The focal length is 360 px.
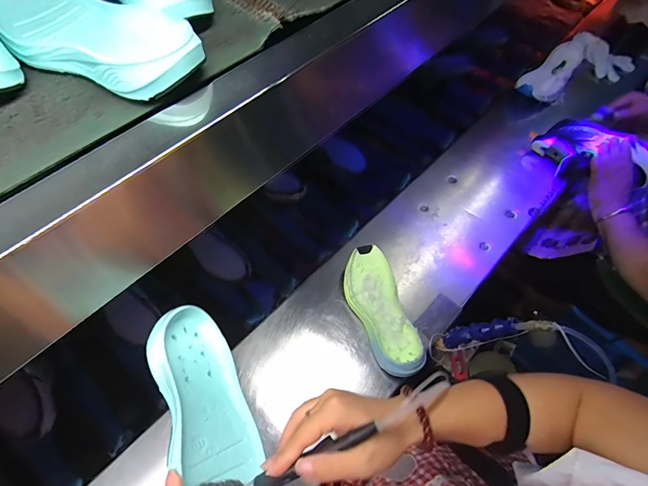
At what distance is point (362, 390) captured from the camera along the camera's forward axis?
1.839ft

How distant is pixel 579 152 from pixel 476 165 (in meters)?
0.200

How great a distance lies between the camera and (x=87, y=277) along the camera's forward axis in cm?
42.3

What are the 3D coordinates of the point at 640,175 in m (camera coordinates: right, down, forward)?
(0.626, -0.132, 0.729)

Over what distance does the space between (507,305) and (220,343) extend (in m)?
1.034

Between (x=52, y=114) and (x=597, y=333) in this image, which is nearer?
(x=52, y=114)

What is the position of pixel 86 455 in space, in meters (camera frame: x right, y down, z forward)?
(-0.386, 0.346, 0.553)

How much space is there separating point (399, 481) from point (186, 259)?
0.513 m

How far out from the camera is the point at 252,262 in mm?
732

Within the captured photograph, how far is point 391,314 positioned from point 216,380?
1.070 feet

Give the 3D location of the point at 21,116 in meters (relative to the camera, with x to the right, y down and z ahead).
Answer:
(-0.241, -0.100, 0.279)

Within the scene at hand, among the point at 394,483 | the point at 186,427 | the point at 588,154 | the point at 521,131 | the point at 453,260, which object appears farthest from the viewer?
the point at 521,131

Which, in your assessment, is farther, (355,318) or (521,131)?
(521,131)

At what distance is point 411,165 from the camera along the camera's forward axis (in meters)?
0.925

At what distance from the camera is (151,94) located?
0.906ft

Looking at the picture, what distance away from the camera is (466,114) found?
982 millimetres

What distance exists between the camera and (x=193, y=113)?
0.309 m

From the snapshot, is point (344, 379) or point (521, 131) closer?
point (344, 379)

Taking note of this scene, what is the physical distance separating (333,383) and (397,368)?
0.108 m

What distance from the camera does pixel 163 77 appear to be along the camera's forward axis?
10.70 inches

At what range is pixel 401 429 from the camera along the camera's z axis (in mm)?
292

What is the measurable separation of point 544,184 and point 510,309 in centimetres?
48.7

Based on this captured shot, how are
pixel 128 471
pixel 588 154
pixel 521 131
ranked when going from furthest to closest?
1. pixel 521 131
2. pixel 588 154
3. pixel 128 471
